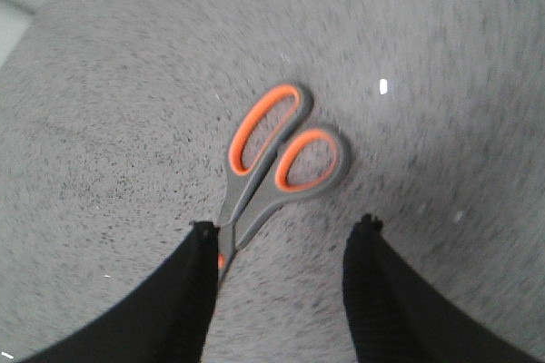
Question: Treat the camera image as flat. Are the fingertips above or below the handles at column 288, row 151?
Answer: below

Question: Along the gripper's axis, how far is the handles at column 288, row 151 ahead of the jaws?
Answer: 0.146 m

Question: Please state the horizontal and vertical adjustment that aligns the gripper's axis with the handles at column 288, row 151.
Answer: right: 0.006 m; down: 0.034 m

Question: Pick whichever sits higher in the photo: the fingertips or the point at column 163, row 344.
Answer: the fingertips

